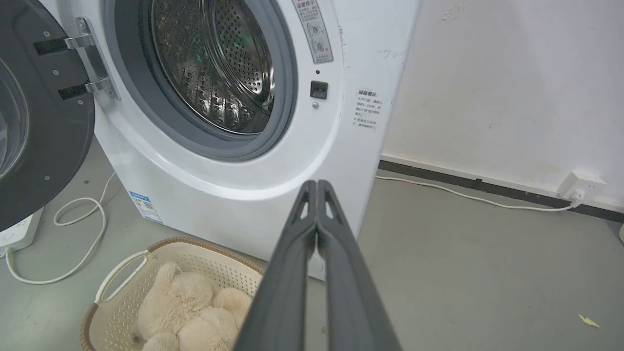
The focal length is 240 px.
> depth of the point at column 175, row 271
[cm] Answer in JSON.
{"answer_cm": 48}
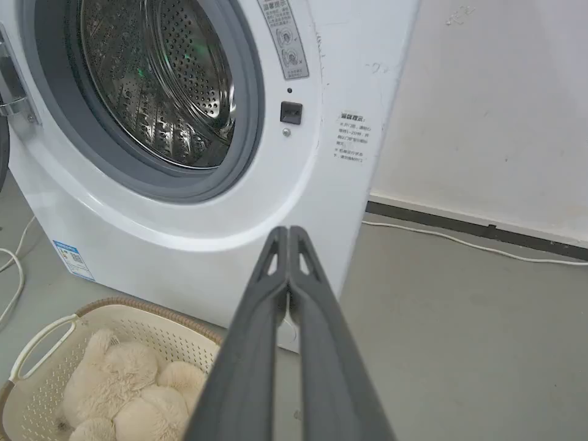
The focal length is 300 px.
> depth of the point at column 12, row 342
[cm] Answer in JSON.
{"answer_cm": 57}
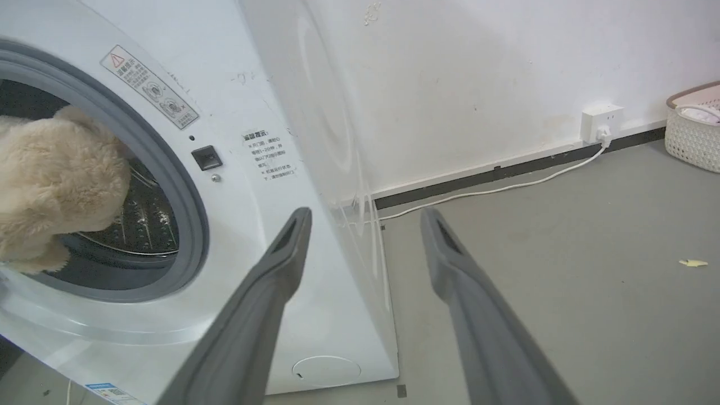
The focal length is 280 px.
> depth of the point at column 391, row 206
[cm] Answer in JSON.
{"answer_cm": 92}
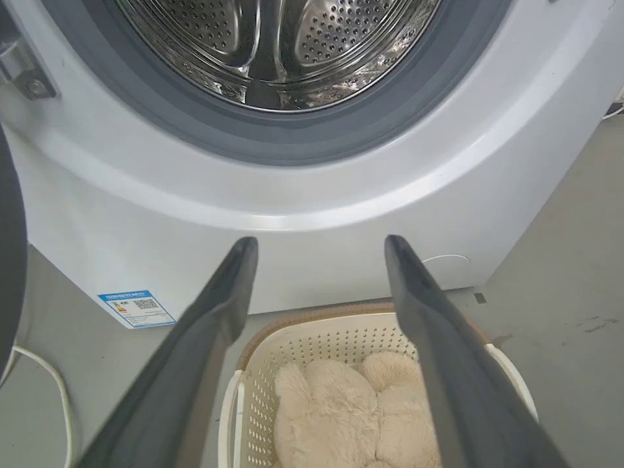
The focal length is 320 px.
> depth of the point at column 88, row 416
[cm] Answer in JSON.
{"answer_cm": 48}
